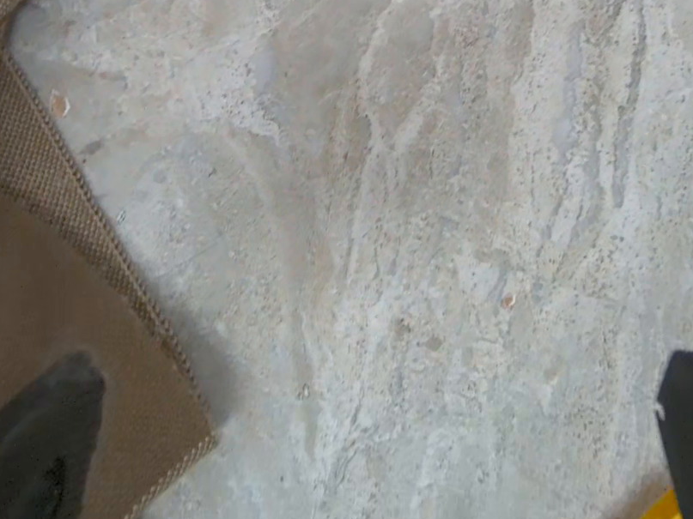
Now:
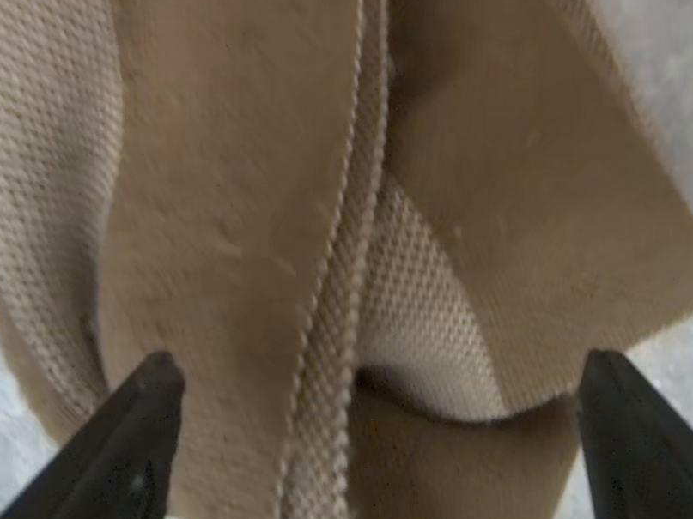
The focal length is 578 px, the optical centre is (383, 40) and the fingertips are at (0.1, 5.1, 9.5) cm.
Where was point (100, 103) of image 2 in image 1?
out of view
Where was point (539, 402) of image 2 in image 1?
out of view
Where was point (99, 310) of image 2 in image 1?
out of view
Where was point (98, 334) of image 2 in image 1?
out of view
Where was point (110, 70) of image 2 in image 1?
out of view
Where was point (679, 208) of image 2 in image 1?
[179, 382]
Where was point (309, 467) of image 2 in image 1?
out of view
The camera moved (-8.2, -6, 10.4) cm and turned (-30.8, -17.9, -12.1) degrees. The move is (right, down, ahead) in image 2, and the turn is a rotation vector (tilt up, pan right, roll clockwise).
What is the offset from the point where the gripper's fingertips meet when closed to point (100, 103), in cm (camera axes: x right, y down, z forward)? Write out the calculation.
Same point in image 1: out of view, so can't triangulate
Estimated depth ≈ 13.4 cm
Right of the camera ≈ -6.6 cm
Down from the camera ≈ 1.3 cm
From the fingertips = (right, down, depth) - fingertips = (-6.6, 1.3, 13.4) - (0.1, 5.1, 9.5) = (-6.7, -3.8, 3.9) cm
Would the fingertips close on that exact spot? no
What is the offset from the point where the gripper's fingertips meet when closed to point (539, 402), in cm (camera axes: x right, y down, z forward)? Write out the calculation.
Same point in image 1: out of view, so can't triangulate
Estimated depth ≈ 14.1 cm
Right of the camera ≈ 3.8 cm
Down from the camera ≈ 8.2 cm
From the fingertips = (right, down, depth) - fingertips = (3.8, 8.2, 14.1) - (0.1, 5.1, 9.5) = (3.7, 3.1, 4.6) cm
Would the fingertips close on that exact spot? no
